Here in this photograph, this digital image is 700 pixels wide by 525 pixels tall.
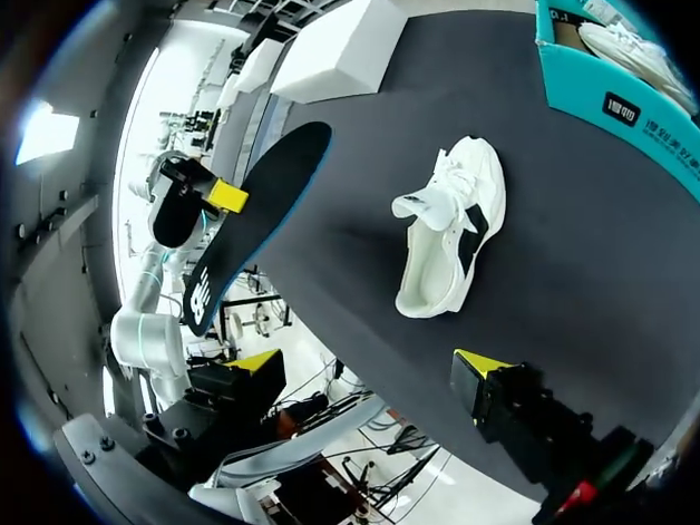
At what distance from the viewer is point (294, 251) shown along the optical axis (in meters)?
0.715

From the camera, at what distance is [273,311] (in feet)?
8.327

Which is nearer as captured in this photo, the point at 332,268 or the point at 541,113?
the point at 541,113

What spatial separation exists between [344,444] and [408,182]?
2.390m

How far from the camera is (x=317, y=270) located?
63.3 cm

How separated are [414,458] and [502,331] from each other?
1.734m

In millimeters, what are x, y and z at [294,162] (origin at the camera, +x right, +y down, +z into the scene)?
(-51, -91, 195)

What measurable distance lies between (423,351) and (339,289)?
0.253 metres

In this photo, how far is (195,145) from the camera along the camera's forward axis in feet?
9.731

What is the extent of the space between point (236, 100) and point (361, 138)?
6.132 feet

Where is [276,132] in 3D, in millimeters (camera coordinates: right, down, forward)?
(-317, -548, 846)

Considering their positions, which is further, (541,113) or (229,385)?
(541,113)

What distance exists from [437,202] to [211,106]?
14.768ft

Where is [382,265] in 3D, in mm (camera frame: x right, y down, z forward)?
(67, 7, 473)

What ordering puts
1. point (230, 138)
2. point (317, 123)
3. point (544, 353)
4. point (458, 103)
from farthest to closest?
point (230, 138) > point (458, 103) > point (544, 353) > point (317, 123)

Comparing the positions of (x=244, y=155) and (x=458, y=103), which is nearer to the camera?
(x=458, y=103)

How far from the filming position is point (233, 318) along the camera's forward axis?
254.6cm

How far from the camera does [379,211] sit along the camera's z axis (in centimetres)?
47.6

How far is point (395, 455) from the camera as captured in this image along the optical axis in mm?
1401

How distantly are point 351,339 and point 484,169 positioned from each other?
45.9 centimetres

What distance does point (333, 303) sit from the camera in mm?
588

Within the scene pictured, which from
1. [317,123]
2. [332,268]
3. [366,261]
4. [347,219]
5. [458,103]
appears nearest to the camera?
[317,123]

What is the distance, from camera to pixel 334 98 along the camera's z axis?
576 mm
